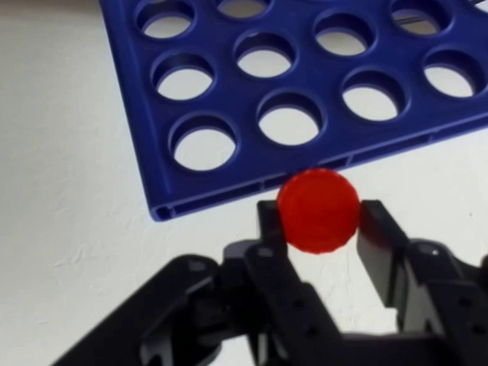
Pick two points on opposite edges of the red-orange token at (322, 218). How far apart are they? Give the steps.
True size ≈ 2.9 cm
Edge pixels: (310, 169), (330, 251)
Size in the image = sqrt((330 - 310)^2 + (251 - 169)^2) = 84 px
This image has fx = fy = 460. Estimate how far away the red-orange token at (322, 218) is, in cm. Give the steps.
Distance from the camera = focal length * true size / size in the image = 460 * 2.9 / 84 = 15.9 cm
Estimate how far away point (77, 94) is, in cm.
35.8
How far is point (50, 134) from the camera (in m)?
0.34
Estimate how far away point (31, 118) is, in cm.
33.6
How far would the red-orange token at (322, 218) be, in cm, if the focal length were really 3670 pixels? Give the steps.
Distance from the camera = focal length * true size / size in the image = 3670 * 2.9 / 84 = 126.7 cm
